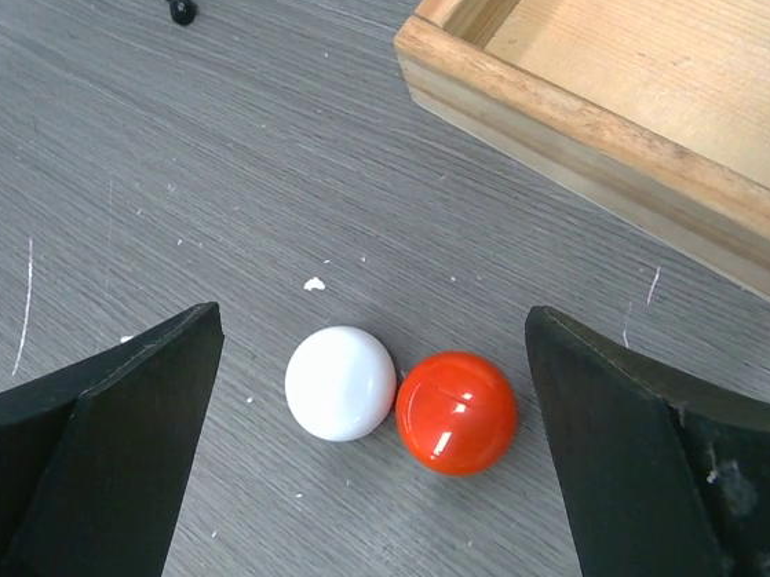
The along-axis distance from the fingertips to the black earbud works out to 9.4 in.
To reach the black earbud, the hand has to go left.
